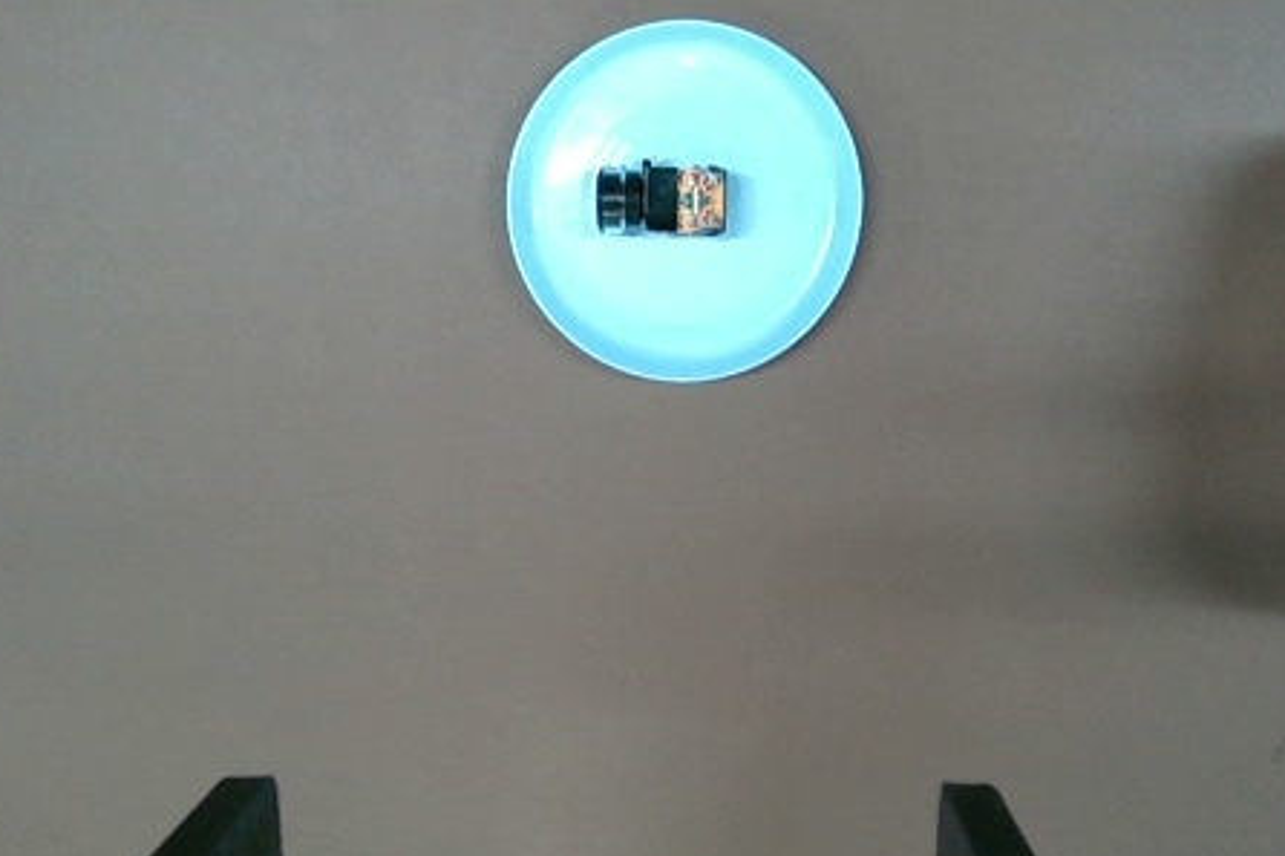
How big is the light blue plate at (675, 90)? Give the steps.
Real span ≈ 18.6 cm
Edge pixels: (684, 21), (684, 381)
Span in the image = 381 - 21 = 360 px
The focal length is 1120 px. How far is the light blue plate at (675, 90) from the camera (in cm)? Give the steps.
Depth = focal length * real span / span in the image = 1120 * 18.6 / 360 = 57.9 cm
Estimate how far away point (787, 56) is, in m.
0.565
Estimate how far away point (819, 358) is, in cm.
60.8
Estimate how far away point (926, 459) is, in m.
0.614
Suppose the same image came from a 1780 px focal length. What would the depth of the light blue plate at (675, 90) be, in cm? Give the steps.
Depth = focal length * real span / span in the image = 1780 * 18.6 / 360 = 92.0 cm
